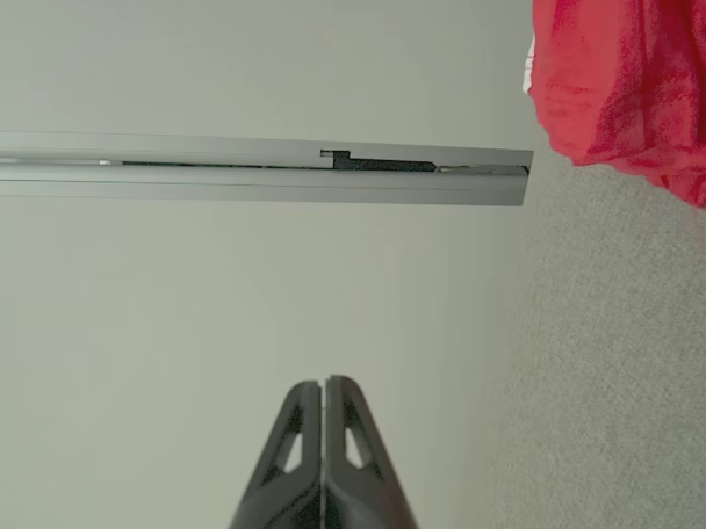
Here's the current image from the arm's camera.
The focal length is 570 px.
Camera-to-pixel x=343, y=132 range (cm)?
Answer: 54.8
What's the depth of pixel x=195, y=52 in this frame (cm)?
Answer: 50.5
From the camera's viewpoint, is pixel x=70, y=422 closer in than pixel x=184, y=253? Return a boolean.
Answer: false
